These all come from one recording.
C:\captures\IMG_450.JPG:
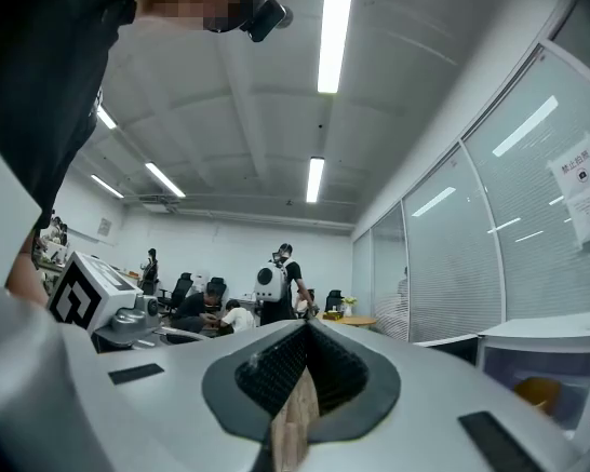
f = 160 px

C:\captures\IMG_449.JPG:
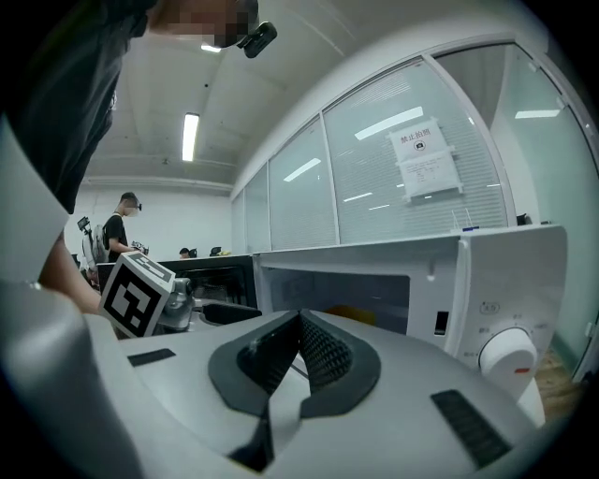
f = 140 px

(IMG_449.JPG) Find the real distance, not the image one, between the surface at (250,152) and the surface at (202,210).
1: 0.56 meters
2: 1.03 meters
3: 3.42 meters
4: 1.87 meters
4
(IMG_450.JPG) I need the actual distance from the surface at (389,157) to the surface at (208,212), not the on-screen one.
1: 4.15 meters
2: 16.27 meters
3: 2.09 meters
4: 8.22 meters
1
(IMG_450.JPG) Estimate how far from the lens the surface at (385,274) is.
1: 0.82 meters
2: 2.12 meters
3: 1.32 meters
2
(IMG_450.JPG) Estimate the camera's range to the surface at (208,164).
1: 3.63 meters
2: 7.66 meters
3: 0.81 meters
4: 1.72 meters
1
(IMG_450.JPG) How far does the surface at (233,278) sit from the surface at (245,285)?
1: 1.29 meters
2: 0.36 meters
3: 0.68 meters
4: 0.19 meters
2
